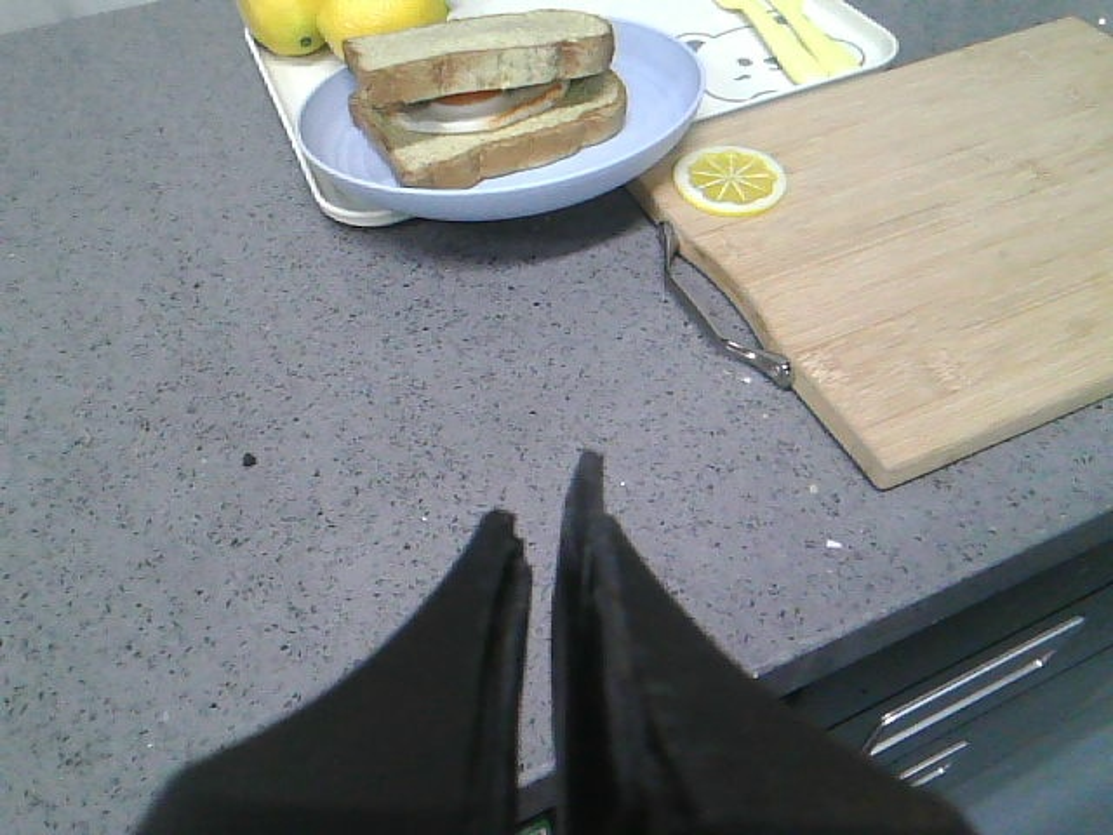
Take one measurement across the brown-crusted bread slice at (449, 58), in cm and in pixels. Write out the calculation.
True span ≈ 13.3 cm
Edges: (354, 72), (612, 35)
Span in the image = √((612 − 354)² + (72 − 35)²) = 261 px
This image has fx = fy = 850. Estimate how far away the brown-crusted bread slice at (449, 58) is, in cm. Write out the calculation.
Distance = focal length × true span / span in the image = 850 × 13.3 / 261 = 43.3 cm
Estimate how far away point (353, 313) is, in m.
0.419
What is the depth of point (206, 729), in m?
0.289
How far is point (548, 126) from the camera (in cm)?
44.1
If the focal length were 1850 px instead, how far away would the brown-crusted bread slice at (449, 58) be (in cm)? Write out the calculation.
Distance = focal length × true span / span in the image = 1850 × 13.3 / 261 = 94.3 cm
